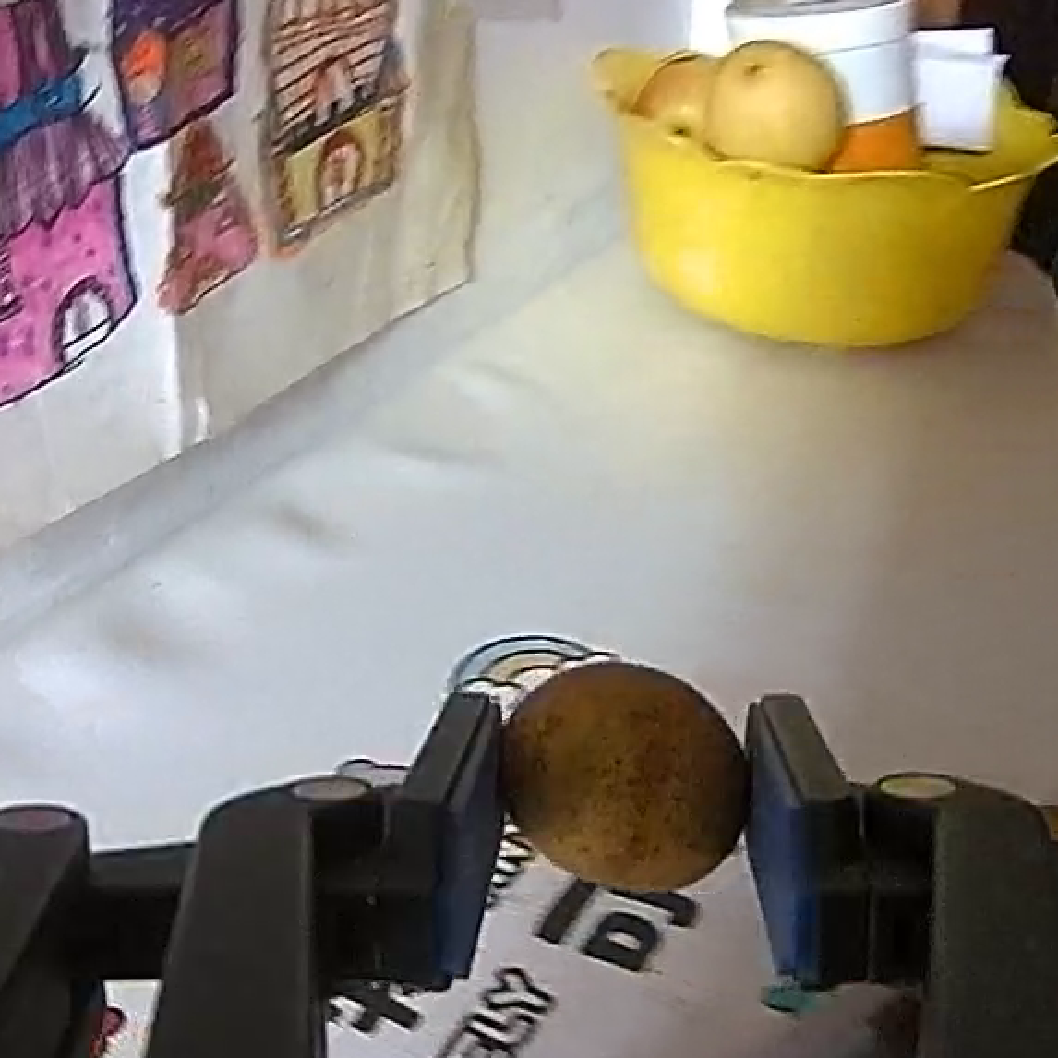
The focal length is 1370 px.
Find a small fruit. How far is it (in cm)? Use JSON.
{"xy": [625, 776], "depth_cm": 14.1}
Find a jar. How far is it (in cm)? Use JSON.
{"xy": [850, 17], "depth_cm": 54.5}
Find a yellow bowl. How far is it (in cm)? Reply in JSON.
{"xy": [818, 259], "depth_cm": 55.5}
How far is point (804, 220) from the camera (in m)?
0.54
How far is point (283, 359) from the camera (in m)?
0.47
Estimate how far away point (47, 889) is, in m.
0.08
